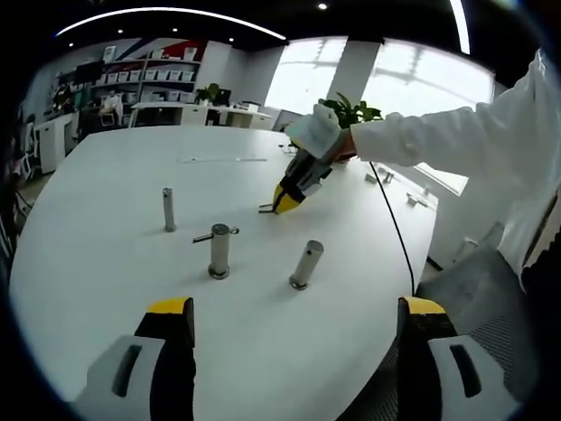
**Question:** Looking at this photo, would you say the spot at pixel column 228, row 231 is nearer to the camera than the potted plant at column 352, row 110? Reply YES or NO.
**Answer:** YES

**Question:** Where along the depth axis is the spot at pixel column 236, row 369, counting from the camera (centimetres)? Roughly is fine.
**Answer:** 12 cm

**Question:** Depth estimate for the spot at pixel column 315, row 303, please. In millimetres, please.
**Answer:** 211 mm

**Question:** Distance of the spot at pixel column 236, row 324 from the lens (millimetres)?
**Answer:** 163 mm

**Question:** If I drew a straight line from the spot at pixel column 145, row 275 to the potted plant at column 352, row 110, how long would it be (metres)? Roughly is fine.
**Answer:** 0.97 m

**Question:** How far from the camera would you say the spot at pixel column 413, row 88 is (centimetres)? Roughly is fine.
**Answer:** 166 cm

